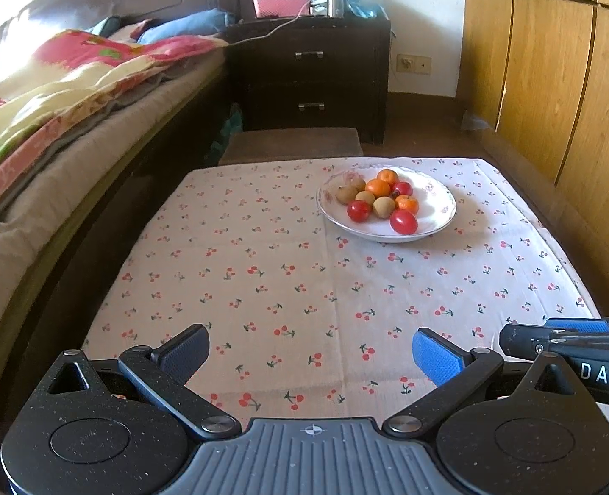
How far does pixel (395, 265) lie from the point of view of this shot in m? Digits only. 0.352
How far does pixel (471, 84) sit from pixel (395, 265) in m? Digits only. 1.303
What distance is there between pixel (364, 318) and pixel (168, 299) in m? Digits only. 0.208
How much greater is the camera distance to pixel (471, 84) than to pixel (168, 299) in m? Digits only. 0.845
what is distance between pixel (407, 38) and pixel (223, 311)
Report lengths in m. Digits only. 1.488
